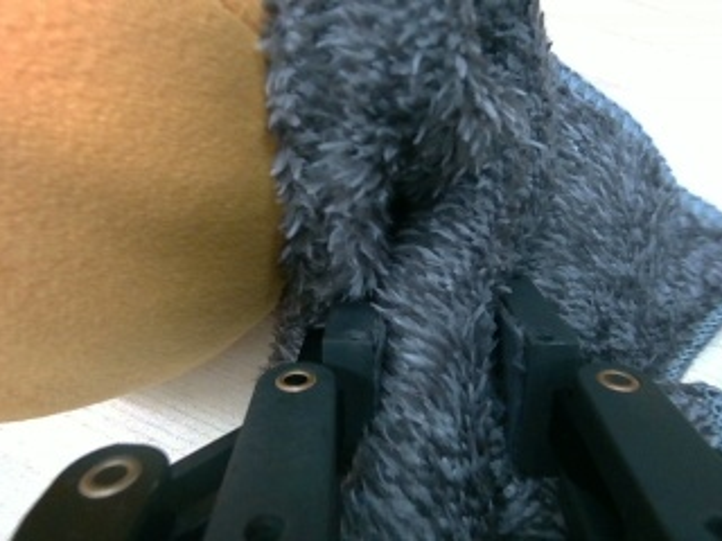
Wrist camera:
(1) What's the camera depth reading for pixel x=303, y=194? In mm, please. Return JSON.
Solution: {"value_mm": 78}
(2) Distance from the plush toy at pixel x=80, y=192 to the fuzzy grey cloth at pixel x=495, y=170? In mm, please. Return JSON.
Solution: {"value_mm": 68}
(3) Where along the depth axis is the plush toy at pixel x=80, y=192, counting from the camera? In mm, please. Return JSON.
Solution: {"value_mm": 77}
(4) For this image, is the fuzzy grey cloth at pixel x=495, y=170 less than 200 mm away from the camera? Return JSON.
Solution: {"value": true}
(5) Find the real distance, not the image one, between pixel x=104, y=134 and pixel x=332, y=37. In mm, please. Return JSON.
Solution: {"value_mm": 37}
(6) Could you estimate how far pixel x=425, y=43 is from the camera? In mm, please. Return JSON.
Solution: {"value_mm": 73}
(7) Quick one: depth of pixel x=366, y=481? In mm, please. Return JSON.
Solution: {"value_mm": 73}
